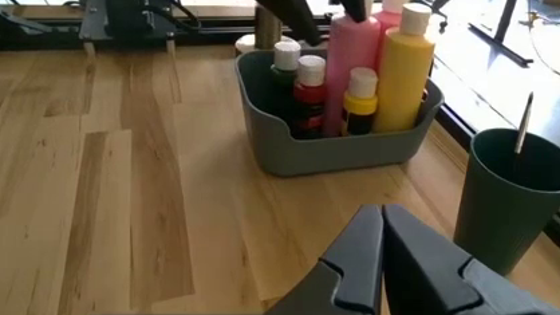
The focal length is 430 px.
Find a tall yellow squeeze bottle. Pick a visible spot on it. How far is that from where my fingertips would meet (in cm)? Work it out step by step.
Where the fingertips would meet: pixel (388, 218), depth ≈ 10.9 cm
Tall yellow squeeze bottle: pixel (407, 46), depth ≈ 40.6 cm
Ahead = object depth - fingertip depth = 40.6 - 10.9 = 29.7 cm
Right of the fingertips ≈ 4.7 cm
Down from the fingertips ≈ -11.0 cm
Total distance = √(ahead² + right² + down²) = √(29.7² + 4.7² + (-11.0)²) = 32.0 cm
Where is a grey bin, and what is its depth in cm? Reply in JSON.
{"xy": [288, 157], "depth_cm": 41.6}
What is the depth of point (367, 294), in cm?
6.2
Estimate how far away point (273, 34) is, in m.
0.631
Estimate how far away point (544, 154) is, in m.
0.351
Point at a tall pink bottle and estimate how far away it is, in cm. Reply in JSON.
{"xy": [354, 36], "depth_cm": 42.2}
